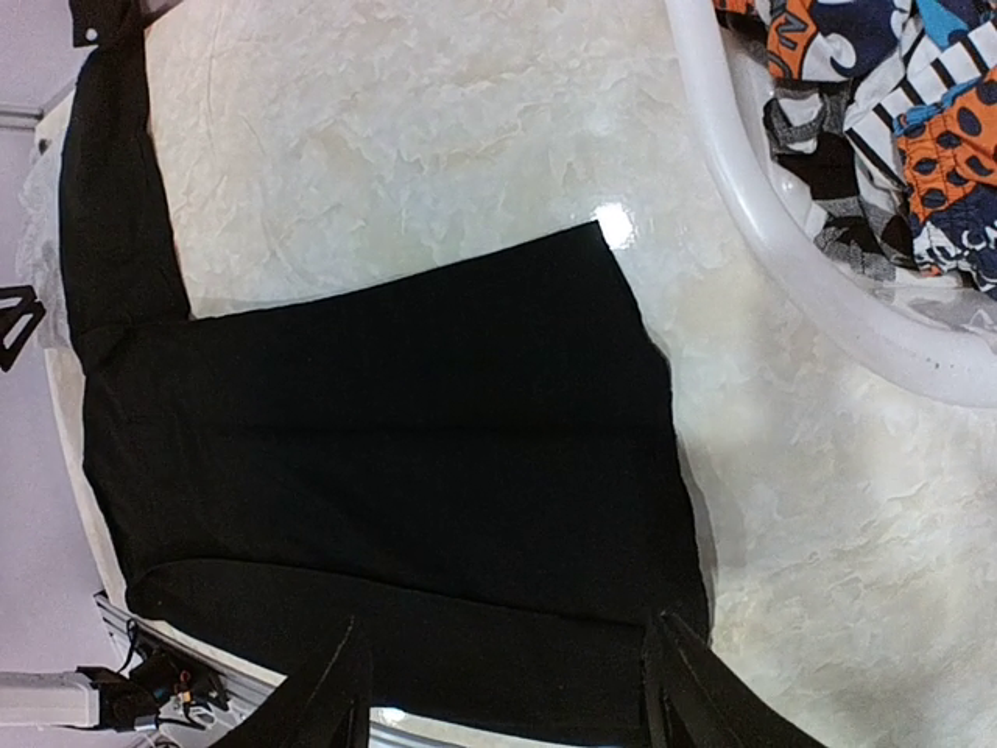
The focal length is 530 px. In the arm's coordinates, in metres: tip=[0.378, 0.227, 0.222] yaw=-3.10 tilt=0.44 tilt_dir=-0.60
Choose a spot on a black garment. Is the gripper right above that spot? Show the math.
Black garment: at (430, 458)
Spot straight below the gripper: (637, 404)
Error right in the picture ≈ -0.128 m
Error up in the picture ≈ -0.043 m
Picture right, in the arm's axes = (cos(yaw), sin(yaw)) = (cos(-3.10), sin(-3.10)) = (-0.999, -0.042)
Picture up, in the arm's axes = (-sin(yaw), cos(yaw)) = (0.042, -0.999)
Move = error right × picture right + error up × picture up = -0.128 × (-0.999, -0.042) + (-0.043) × (0.042, -0.999) = (0.126, 0.048) m
New position = tip + move = (0.378, 0.227) + (0.126, 0.048) = (0.504, 0.275) m
Distance to move = √(0.126² + 0.048²) = 0.135 m
Lined up (within 0.02 m)? 0.135 ≥ 0.02, so no
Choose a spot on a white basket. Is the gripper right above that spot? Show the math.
White basket: at (923, 334)
Spot straight below the gripper: (637, 404)
Error right in the picture ≈ 0.095 m
Error up in the picture ≈ 0.056 m
Picture right, in the arm's axes = (cos(yaw), sin(yaw)) = (cos(-3.10), sin(-3.10)) = (-0.999, -0.042)
Picture up, in the arm's axes = (-sin(yaw), cos(yaw)) = (0.042, -0.999)
Move = error right × picture right + error up × picture up = 0.095 × (-0.999, -0.042) + 0.056 × (0.042, -0.999) = (-0.093, -0.060) m
New position = tip + move = (0.378, 0.227) + (-0.093, -0.060) = (0.285, 0.167) m
Distance to move = √((-0.093)² + (-0.060)²) = 0.111 m
Lined up (within 0.02 m)? 0.111 ≥ 0.02, so no
